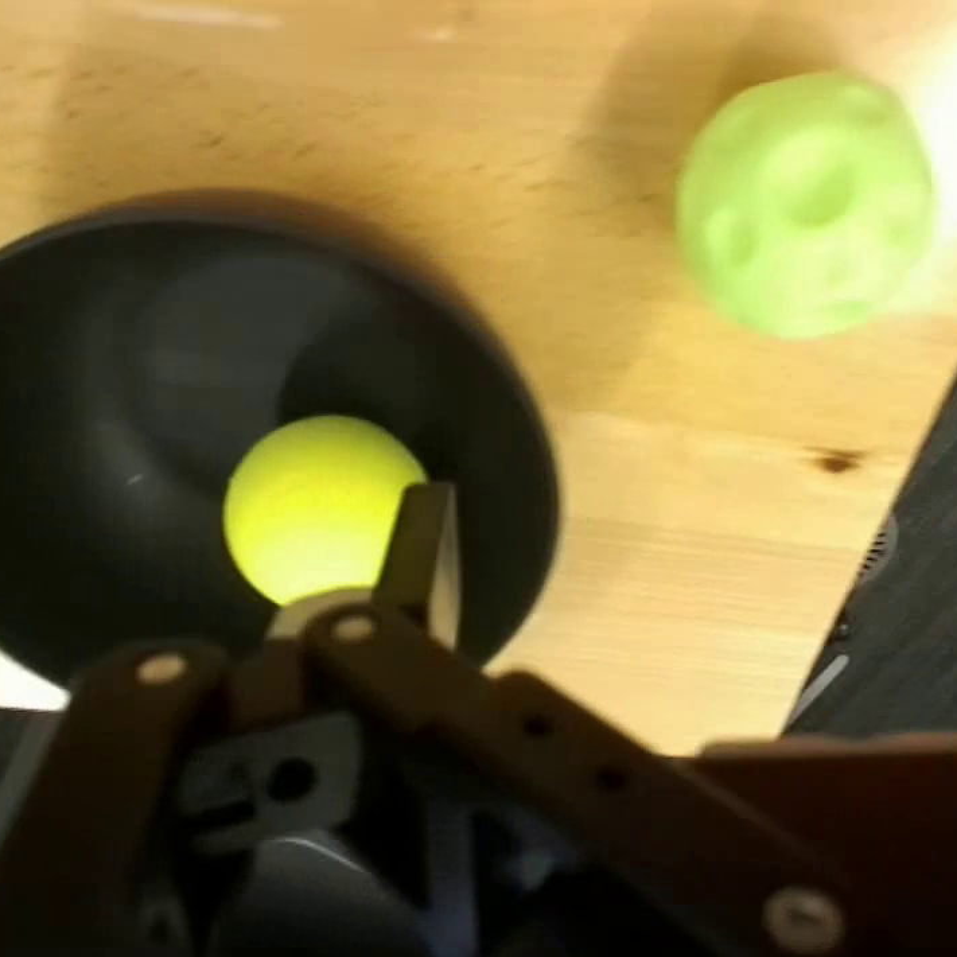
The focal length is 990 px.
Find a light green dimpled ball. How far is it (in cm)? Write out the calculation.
Location: (805, 190)
Edges: (775, 81), (835, 331)
Apparent span = √((835 − 775)² + (331 − 81)²) = 257 px
Physical span ≈ 6.5 cm
Depth = focal length × physical span ÷ apparent span = 990 × 6.5 ÷ 257 = 25.0 cm
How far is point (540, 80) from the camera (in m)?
0.267
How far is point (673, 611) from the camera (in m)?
0.370
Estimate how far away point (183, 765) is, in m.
0.093
